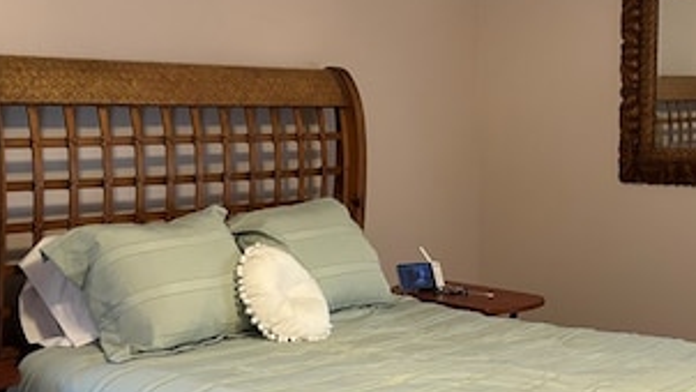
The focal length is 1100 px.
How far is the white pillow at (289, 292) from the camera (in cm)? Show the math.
Opposite edges: (279, 247), (279, 343)
True span ≈ 28.0 cm
Span in the image = 343 - 247 = 96 px
Depth = focal length × true span / span in the image = 1100 × 28.0 / 96 = 320.8 cm
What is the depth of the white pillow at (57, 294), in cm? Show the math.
Opposite edges: (44, 238), (82, 347)
True span ≈ 33.0 cm
Span in the image = √((82 - 44)² + (347 - 238)²) = 115 px
Depth = focal length × true span / span in the image = 1100 × 33.0 / 115 = 315.7 cm
